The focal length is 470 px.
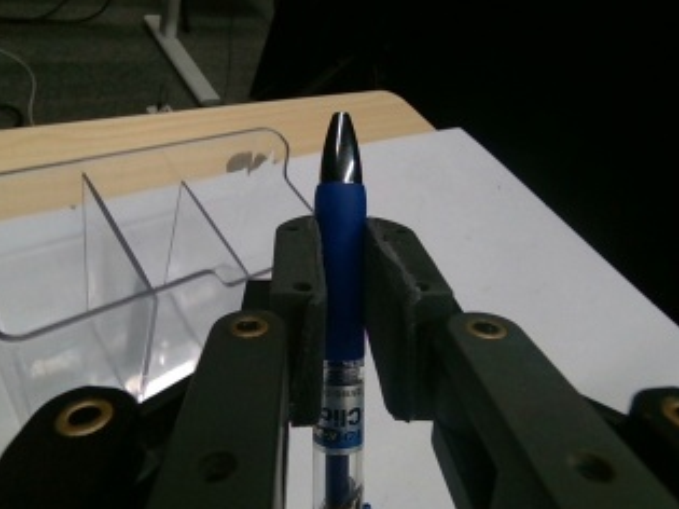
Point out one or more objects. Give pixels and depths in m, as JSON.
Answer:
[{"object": "blue pen", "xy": [341, 277], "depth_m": 0.094}]

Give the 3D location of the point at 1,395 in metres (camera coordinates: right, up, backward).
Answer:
(-0.146, -0.061, -0.192)

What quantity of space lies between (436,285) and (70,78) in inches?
59.51

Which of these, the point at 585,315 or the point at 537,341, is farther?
the point at 585,315

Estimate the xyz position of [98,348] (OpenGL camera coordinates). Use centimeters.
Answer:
(-7.6, -2.9, -14.2)

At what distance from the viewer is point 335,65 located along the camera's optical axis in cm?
129.5

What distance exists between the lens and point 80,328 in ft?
0.414

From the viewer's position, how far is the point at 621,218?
0.939 m

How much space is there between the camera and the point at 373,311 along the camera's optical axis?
9.0 cm

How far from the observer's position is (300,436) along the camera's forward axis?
0.760 feet

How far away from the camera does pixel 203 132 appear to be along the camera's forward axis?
1.263ft

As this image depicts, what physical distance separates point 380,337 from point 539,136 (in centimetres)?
107.8

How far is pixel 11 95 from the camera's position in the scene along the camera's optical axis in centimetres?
114.9

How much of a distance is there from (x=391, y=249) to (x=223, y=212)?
147mm

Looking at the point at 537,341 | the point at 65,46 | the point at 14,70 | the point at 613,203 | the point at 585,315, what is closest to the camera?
the point at 537,341

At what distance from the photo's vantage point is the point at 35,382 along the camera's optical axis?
0.136 metres

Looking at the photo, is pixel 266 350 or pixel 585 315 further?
pixel 585 315

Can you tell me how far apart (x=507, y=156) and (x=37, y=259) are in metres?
1.092
